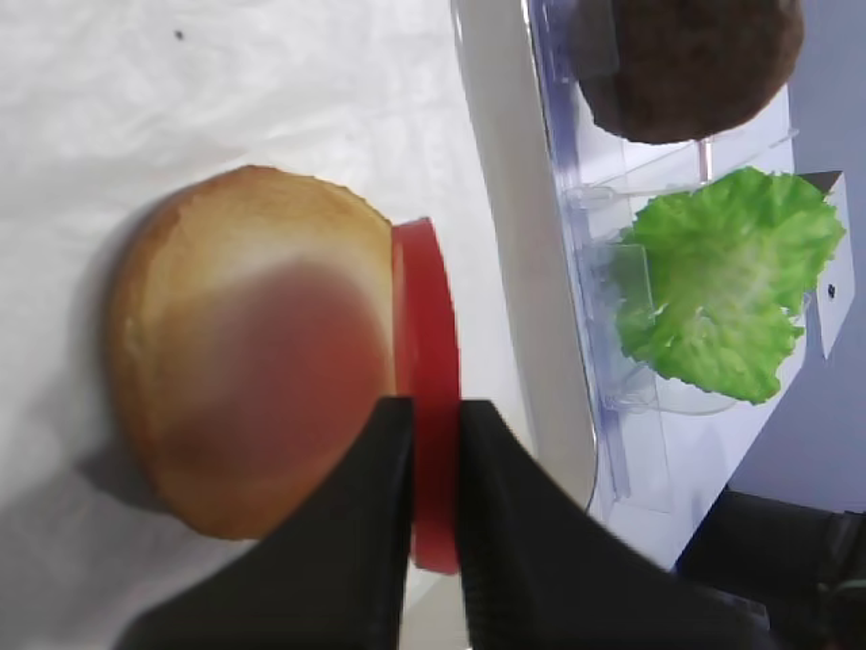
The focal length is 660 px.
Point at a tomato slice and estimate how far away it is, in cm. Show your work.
Pixel: (426, 340)
Opposite edges: (421, 220), (436, 571)
Size in pixels = √((436 − 421)² + (571 − 220)²) = 351 px
Real size ≈ 6.1 cm
Distance from the camera = focal length × real size ÷ size in pixels = 660 × 6.1 ÷ 351 = 11.5 cm
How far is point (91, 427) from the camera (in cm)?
15.4
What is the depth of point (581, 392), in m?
0.274
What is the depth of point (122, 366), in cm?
14.6
